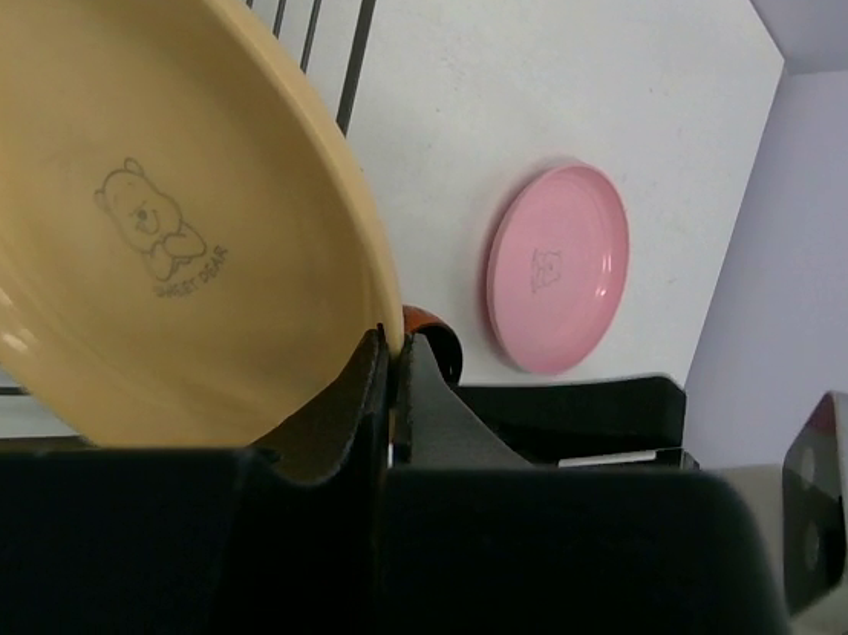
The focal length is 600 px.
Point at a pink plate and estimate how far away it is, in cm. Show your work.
Location: (559, 256)
Edges: (532, 370), (584, 164)
Size in pixels = sqrt((584 - 532)^2 + (370 - 164)^2) = 212 px
Actual size ≈ 19.9 cm
Distance from the camera = focal length * actual size / size in pixels = 600 * 19.9 / 212 = 56.3 cm
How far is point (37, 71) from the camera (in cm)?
14.1
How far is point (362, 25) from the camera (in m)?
0.403
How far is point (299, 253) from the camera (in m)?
0.146
